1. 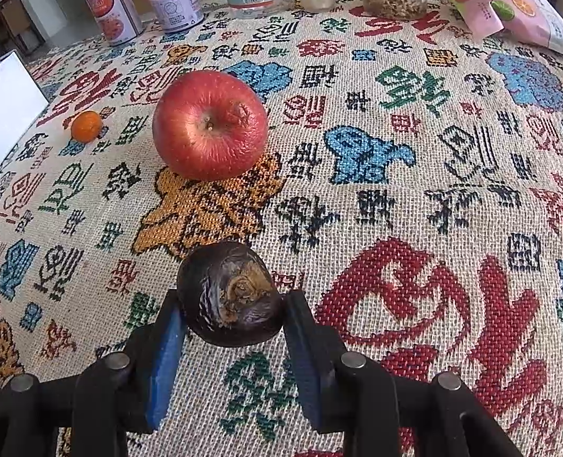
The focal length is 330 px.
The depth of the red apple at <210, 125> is 16.3 cm.
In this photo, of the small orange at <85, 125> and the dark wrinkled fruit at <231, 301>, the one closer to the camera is the dark wrinkled fruit.
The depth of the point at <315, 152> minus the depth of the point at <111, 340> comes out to 5.1 cm.
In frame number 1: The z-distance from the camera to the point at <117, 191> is 21.2 cm.
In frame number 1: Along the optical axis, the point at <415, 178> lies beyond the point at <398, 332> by 4.4 cm.
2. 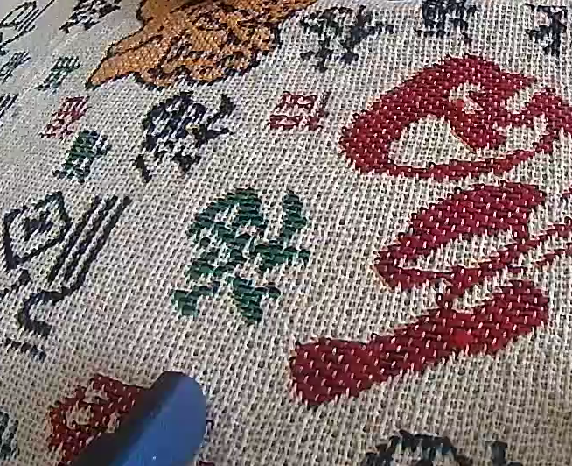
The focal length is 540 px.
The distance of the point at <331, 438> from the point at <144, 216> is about 8.3 cm.
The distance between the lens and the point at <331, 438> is 10.6 cm.
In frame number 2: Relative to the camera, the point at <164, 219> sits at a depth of 15.1 cm.
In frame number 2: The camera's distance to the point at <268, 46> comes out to 18.8 cm.
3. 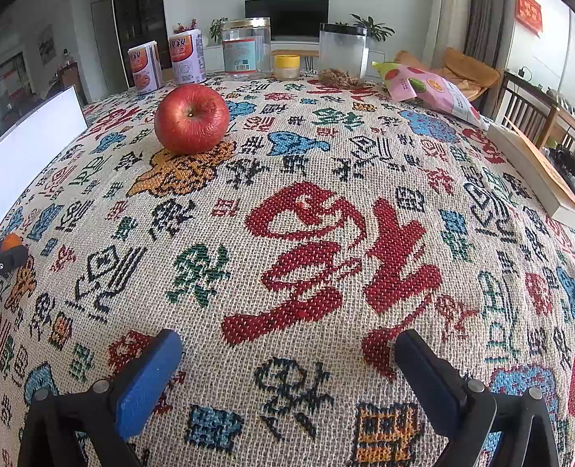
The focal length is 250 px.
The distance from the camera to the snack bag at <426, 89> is 30.0 cm.
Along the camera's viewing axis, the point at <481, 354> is 9.3 cm out.
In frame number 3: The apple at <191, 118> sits 18.1 cm from the camera.
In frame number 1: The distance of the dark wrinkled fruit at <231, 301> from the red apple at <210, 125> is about 9.8 cm.
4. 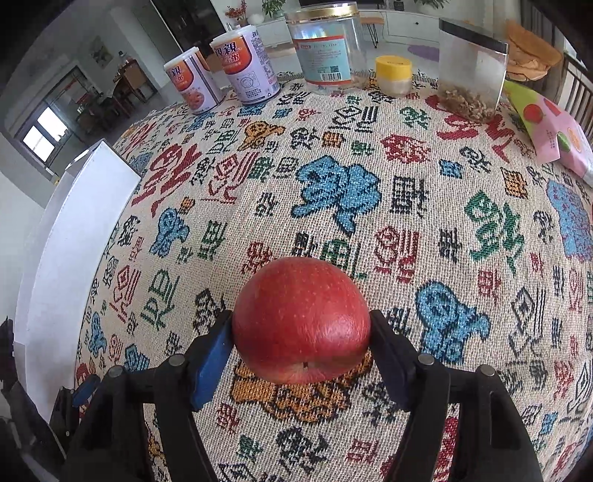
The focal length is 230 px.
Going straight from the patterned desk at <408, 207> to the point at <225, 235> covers 14.7 cm.
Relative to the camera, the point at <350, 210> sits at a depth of 16.5 cm.
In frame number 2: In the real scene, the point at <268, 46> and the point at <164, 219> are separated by 7.8 cm, point to point.
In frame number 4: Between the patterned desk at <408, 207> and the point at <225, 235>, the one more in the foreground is the patterned desk at <408, 207>.
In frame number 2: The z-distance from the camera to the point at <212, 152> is 16.3 cm.
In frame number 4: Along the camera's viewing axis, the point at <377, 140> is 18.7 cm out.
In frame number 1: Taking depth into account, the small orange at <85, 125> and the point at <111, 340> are 20.0 cm apart.
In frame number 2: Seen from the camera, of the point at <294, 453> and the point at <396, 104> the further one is the point at <396, 104>.
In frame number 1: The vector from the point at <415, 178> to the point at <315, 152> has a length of 6.4 cm.
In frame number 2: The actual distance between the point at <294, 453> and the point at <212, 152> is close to 9.3 cm.
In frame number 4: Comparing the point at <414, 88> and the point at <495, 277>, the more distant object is the point at <414, 88>.
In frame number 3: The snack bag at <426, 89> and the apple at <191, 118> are 34.2 cm apart.
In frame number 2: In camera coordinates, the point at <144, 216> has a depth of 15.4 cm.
